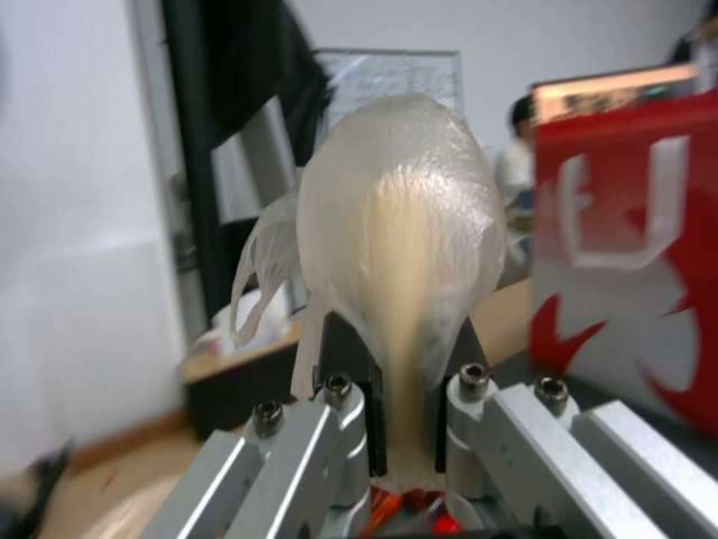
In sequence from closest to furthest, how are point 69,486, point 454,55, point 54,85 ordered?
1. point 69,486
2. point 54,85
3. point 454,55

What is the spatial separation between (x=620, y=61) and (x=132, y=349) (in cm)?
407.4

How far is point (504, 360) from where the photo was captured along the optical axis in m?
0.52

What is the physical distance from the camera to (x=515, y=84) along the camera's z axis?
287.1 centimetres

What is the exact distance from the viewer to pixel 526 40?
9.340 ft

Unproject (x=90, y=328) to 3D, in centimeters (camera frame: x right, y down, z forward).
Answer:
(-42.4, 6.5, 57.0)

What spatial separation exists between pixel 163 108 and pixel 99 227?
168 mm

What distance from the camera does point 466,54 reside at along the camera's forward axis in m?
2.69

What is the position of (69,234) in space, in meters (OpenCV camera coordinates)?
(-0.435, -0.044, 0.543)

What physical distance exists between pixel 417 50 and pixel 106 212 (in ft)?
8.02

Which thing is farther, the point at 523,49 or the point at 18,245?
the point at 523,49

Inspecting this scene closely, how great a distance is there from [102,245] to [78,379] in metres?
0.17

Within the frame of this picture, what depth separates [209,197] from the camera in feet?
1.87

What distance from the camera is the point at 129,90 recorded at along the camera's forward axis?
539 mm

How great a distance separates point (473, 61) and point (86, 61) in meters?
2.71

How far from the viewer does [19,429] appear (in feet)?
1.81

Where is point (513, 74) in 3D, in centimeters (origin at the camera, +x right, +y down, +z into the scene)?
(122.3, -117.6, 284.8)

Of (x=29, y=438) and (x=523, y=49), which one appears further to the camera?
(x=523, y=49)

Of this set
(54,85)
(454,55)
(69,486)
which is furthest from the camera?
(454,55)

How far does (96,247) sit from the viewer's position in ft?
1.82

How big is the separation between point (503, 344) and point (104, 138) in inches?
25.50

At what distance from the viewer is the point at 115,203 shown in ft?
1.82

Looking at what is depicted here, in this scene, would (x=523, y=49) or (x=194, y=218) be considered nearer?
(x=194, y=218)
